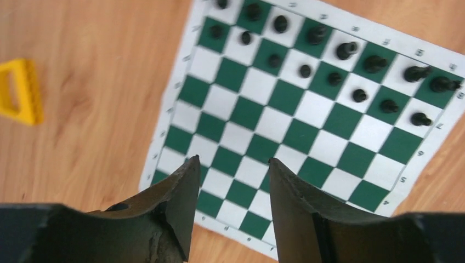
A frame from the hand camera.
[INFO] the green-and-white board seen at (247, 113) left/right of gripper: right
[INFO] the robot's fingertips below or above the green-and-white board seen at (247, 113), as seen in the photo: below
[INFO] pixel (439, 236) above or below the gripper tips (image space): below
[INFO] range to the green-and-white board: 0.307 metres
